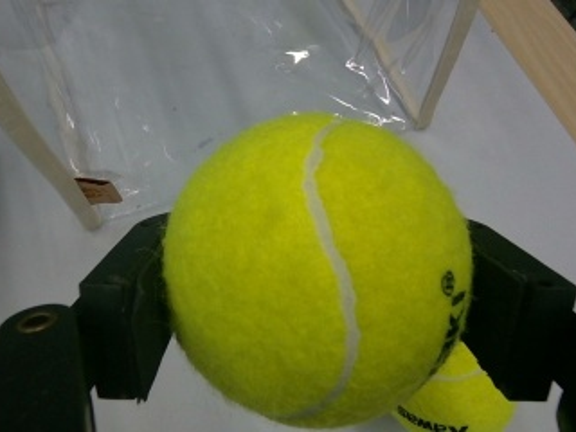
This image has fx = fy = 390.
Operator: Is the breadth of the tennis ball located at (x=319, y=249) smaller than 40 millimetres? Return a boolean.
Robot: false
